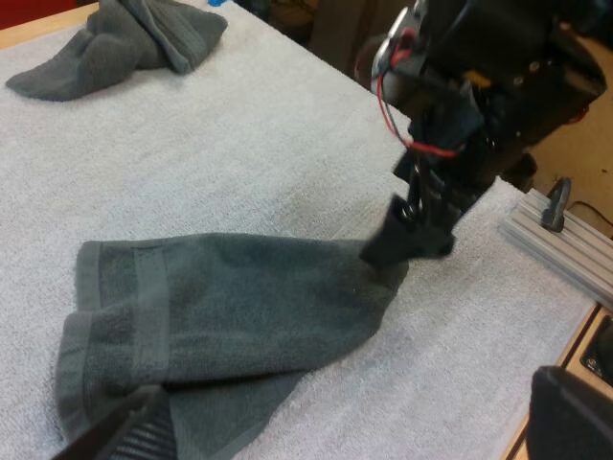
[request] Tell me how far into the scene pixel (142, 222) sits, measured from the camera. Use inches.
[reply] 20
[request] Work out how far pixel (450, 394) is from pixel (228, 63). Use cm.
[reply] 45
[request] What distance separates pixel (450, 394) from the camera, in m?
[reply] 0.46
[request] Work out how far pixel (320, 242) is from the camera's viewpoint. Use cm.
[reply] 51
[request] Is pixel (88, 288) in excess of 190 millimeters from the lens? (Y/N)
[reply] Y
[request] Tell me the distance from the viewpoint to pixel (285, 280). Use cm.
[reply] 49
